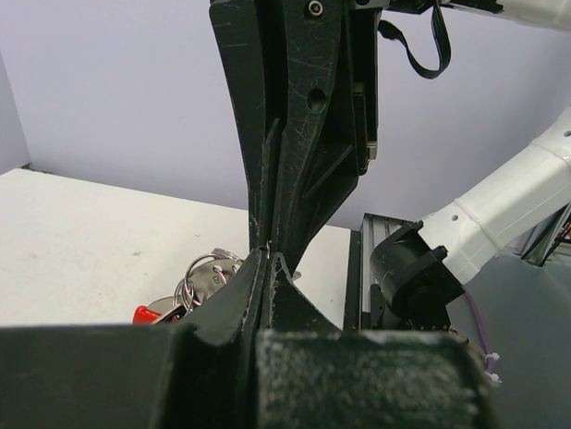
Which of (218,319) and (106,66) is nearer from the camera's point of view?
(218,319)

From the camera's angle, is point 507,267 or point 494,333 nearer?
point 494,333

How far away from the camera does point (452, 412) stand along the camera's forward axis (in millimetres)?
29

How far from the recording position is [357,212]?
70.4cm

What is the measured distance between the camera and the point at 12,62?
2.277 feet

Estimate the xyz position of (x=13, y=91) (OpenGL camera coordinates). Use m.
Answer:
(-0.554, 0.249, -0.724)

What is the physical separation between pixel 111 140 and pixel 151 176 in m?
0.105

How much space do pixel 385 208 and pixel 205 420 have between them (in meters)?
0.674

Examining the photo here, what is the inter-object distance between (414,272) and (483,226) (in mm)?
76

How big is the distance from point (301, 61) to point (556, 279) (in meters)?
0.652

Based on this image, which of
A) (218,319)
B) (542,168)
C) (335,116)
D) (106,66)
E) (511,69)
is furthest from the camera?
(106,66)

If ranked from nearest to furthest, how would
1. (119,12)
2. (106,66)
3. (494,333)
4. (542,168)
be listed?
(542,168), (494,333), (119,12), (106,66)

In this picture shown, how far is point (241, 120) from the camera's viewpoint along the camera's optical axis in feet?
0.532

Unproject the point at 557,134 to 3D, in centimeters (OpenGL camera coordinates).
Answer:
(24.7, 7.3, -33.1)

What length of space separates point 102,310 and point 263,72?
40.7cm

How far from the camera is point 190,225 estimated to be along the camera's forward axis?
62.8 centimetres

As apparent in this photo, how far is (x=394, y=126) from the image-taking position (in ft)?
2.016

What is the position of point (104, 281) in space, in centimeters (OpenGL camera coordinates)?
(-24.7, -9.2, -48.9)

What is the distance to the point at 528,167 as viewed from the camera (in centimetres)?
33.2

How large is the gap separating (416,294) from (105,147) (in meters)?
0.673

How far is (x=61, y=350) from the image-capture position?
32 millimetres

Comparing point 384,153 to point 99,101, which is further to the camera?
point 99,101

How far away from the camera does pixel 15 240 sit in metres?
0.544
